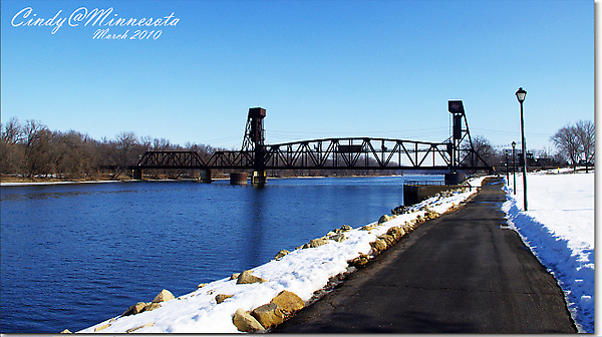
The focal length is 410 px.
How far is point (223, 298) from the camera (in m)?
8.125
